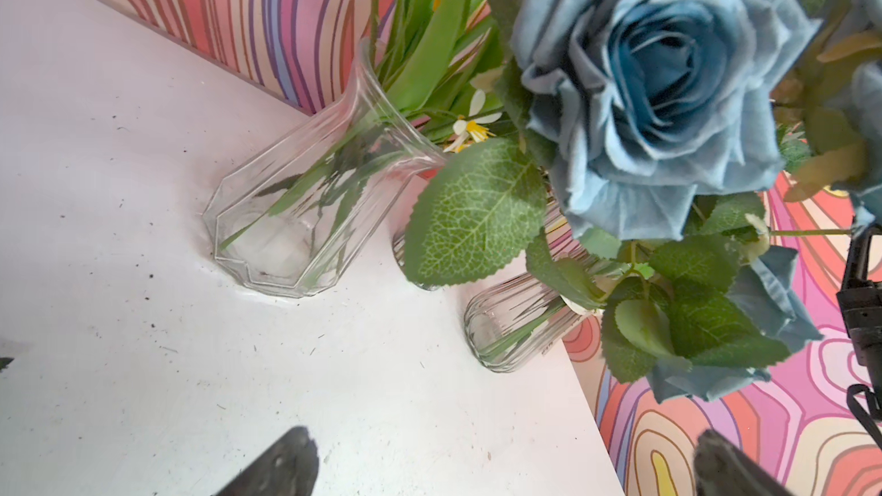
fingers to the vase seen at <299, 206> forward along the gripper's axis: 18.3 centimeters.
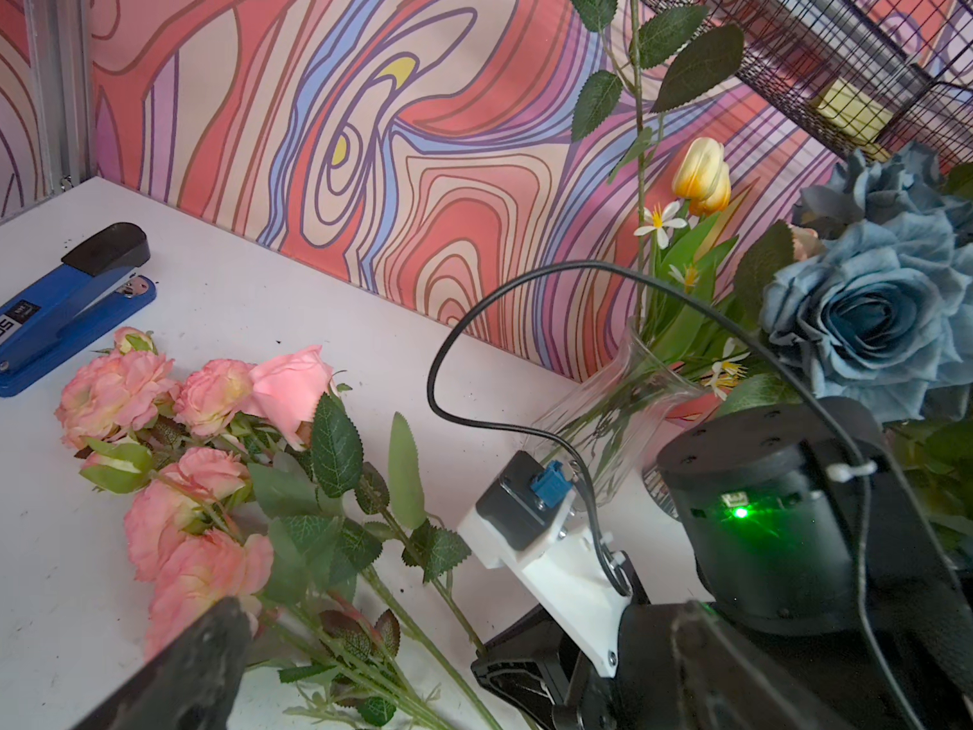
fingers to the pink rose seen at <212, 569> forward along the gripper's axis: 9.2 centimeters.
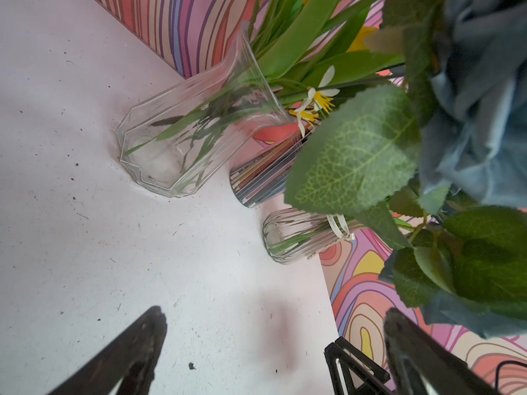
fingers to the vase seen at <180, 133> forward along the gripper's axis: 16.6 centimeters.
